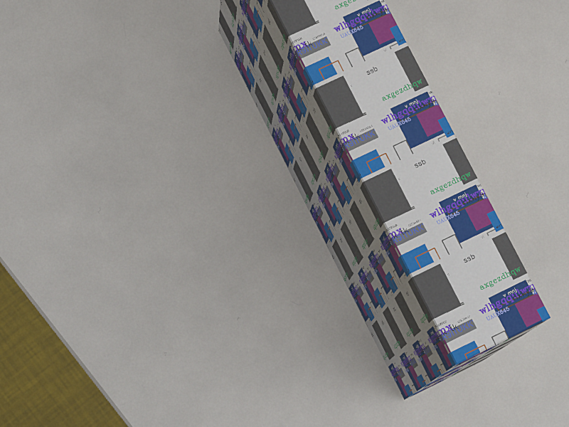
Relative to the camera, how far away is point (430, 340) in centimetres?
88.0

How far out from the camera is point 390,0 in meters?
1.108

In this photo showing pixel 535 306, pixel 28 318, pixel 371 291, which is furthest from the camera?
pixel 28 318

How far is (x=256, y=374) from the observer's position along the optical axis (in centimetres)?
104.9

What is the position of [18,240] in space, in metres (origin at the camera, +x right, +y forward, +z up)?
(-0.178, 1.058, -0.018)

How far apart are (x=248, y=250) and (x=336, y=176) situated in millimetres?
157

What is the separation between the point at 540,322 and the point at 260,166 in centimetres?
28.6

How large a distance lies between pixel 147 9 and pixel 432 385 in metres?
0.324

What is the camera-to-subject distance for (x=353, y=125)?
86.9cm

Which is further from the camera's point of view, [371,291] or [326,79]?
[371,291]

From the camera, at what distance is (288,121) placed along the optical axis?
3.266 feet

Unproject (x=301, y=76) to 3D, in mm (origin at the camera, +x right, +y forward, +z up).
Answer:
(10, 892, 77)

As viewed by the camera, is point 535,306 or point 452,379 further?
point 452,379

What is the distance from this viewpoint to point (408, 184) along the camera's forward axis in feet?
2.835

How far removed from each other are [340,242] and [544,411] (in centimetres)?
18.3

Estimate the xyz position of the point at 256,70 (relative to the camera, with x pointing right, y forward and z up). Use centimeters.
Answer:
(-1.8, 102.4, 9.2)

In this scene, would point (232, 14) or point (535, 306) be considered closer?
point (535, 306)

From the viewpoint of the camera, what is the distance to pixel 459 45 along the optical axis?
1.104m

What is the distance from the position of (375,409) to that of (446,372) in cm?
15.5

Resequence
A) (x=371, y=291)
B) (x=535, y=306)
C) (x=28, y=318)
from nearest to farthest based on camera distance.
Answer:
1. (x=535, y=306)
2. (x=371, y=291)
3. (x=28, y=318)

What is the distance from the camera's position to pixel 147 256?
1.061m

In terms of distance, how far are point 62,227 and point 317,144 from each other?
0.706ft

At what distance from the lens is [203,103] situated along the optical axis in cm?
108.5
